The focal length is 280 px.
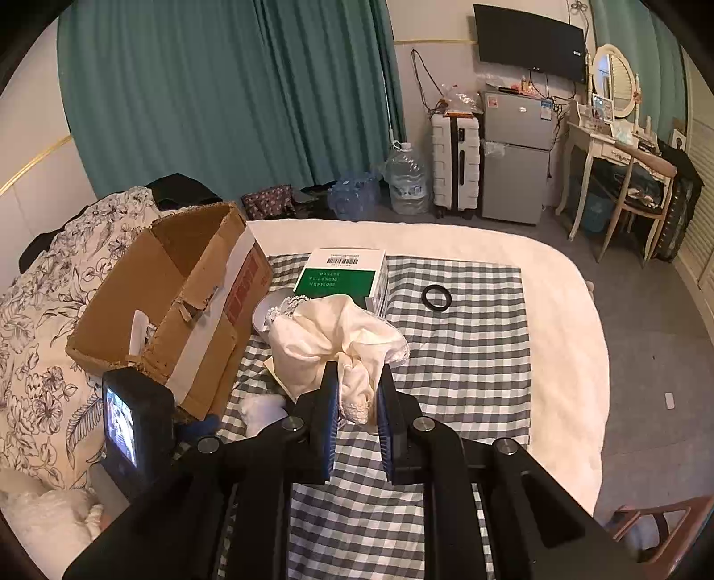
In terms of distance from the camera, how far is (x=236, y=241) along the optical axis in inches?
12.59

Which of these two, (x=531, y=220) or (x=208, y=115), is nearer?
(x=208, y=115)

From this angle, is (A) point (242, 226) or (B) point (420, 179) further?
(B) point (420, 179)

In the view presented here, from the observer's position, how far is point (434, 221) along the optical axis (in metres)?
1.563

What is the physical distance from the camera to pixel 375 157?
1855mm

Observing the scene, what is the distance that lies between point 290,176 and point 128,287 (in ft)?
6.363

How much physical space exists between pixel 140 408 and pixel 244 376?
0.678ft

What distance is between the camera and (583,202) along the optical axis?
1.090 m

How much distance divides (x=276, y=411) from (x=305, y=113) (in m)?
2.149

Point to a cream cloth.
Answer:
(330, 339)

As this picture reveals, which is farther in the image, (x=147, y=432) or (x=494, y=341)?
(x=494, y=341)

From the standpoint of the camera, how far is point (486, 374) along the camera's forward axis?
0.262m

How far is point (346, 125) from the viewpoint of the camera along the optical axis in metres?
1.744

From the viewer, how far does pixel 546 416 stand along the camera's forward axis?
0.210m

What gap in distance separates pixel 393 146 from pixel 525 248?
4.593 feet

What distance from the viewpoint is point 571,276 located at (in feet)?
1.046

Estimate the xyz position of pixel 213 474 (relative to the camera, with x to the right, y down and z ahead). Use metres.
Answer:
(-0.036, 0.044, 0.052)

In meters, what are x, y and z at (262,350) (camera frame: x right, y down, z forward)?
(-0.123, 0.066, 0.341)
